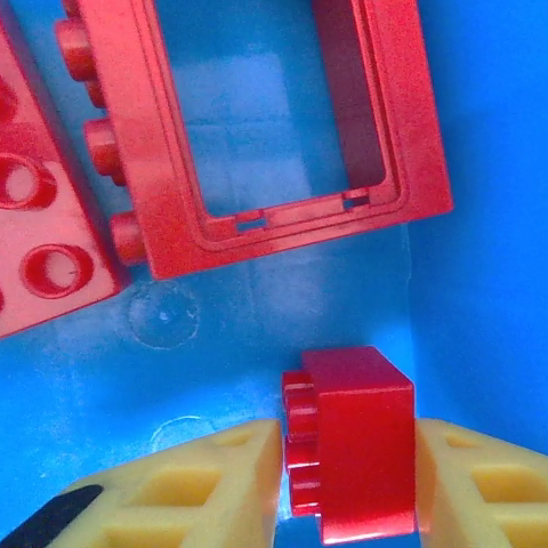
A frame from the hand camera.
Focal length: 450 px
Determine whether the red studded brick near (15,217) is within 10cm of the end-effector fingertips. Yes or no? Yes.
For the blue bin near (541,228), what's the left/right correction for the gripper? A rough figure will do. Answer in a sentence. With respect to the gripper tips, the lateral displacement of the blue bin near (541,228) is 3cm to the right.
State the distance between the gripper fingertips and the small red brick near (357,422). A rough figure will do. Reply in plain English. Straight-line range from the fingertips to the small red brick near (357,422): 1cm.
